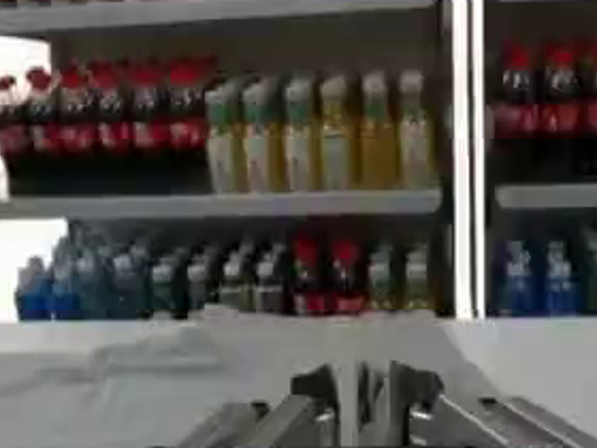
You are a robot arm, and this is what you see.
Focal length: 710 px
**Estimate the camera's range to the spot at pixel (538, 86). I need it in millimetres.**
Roughly 1217 millimetres.

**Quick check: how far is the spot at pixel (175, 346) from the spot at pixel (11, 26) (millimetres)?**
Looks like 1063 millimetres.

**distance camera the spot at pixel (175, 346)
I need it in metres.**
The spot at pixel (175, 346) sits about 0.521 metres away.

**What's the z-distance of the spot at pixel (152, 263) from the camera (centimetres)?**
That's 147.4 centimetres.

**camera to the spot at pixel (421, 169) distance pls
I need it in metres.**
It's 1.263 metres away.

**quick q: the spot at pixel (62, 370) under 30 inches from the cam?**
yes

